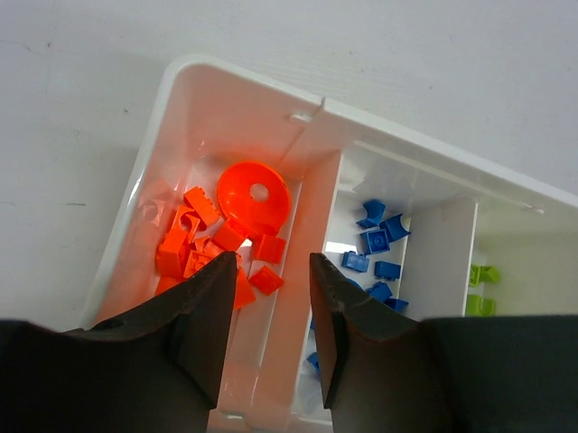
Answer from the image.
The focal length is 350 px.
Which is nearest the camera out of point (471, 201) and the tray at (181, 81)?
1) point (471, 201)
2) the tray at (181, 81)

2)

